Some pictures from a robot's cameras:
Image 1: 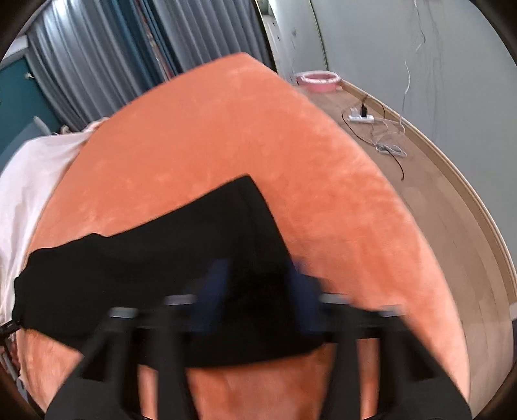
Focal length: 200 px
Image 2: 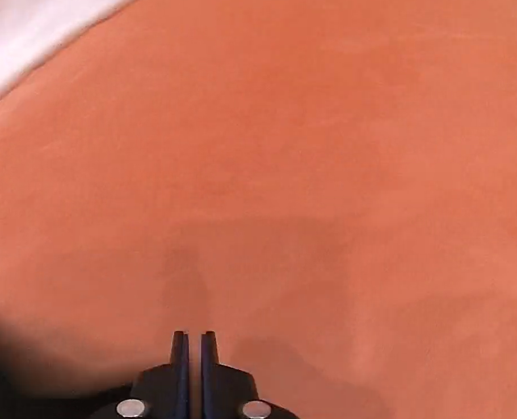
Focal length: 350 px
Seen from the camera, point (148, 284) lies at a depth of 159 millimeters.
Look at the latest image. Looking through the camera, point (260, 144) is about 214 millimeters away.
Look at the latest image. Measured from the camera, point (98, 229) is 184 millimeters away.
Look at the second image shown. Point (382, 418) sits 113 millimeters from the camera.
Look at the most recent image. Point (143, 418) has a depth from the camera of 70 millimeters.
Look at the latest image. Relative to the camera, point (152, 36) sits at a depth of 355 millimeters.
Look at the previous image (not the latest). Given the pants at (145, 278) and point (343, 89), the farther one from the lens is point (343, 89).
